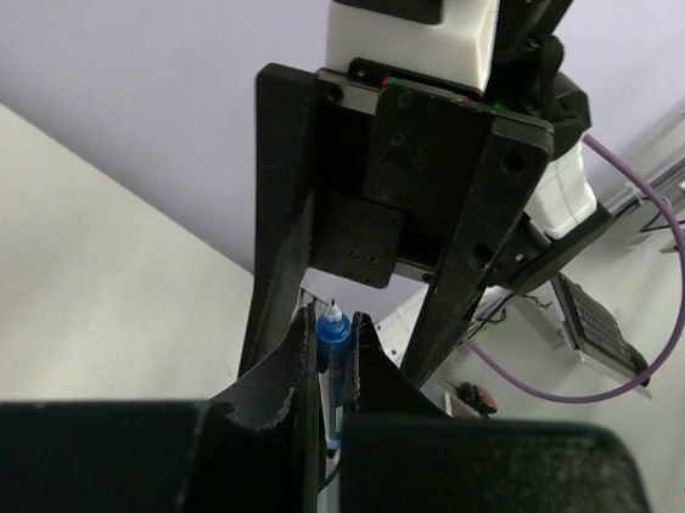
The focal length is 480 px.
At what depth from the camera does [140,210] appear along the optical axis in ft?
2.43

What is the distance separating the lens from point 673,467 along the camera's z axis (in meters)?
1.37

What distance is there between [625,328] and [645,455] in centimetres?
52.6

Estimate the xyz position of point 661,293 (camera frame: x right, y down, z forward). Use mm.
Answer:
(722, 84, 1043)

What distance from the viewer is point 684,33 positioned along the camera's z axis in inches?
28.19

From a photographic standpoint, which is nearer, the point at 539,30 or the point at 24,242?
the point at 539,30

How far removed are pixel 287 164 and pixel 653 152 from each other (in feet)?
2.82

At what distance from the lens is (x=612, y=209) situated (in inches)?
31.50

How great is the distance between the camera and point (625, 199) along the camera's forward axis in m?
0.79

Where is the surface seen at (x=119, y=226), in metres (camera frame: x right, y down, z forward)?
(-0.316, -0.042, 0.684)

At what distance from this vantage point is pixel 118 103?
734mm

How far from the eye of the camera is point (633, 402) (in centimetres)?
123.4

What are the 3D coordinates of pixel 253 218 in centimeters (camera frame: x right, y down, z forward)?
(-15.4, -6.6, 83.6)

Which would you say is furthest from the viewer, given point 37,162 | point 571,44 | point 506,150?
point 571,44

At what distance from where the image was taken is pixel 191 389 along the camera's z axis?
0.58 m

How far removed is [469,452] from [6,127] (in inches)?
31.70

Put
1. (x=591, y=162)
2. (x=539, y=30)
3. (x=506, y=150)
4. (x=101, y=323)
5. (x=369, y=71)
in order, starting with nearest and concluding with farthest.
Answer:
(x=506, y=150), (x=369, y=71), (x=539, y=30), (x=101, y=323), (x=591, y=162)

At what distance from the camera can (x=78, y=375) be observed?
0.49 meters

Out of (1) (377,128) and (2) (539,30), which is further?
(2) (539,30)

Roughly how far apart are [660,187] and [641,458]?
38.83 inches

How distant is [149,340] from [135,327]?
23 mm

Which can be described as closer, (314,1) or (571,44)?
(314,1)

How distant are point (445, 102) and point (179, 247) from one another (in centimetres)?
65.5
